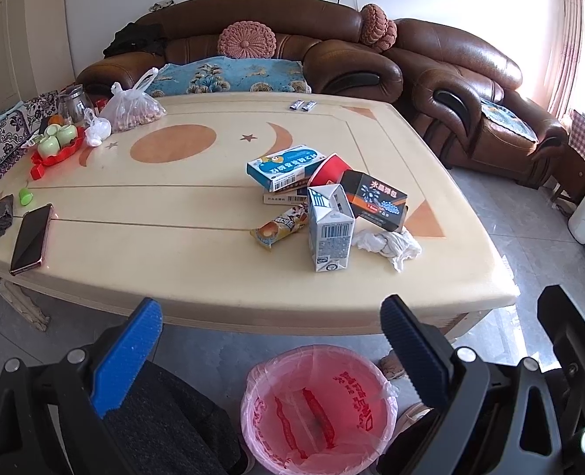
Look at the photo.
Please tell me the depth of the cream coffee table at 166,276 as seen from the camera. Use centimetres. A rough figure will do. 30
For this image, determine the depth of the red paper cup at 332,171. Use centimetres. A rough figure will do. 36
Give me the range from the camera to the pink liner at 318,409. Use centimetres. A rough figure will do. 58
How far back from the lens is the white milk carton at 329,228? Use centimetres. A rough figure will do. 27
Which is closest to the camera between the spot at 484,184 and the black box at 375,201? black box at 375,201
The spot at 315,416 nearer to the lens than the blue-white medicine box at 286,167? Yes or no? no
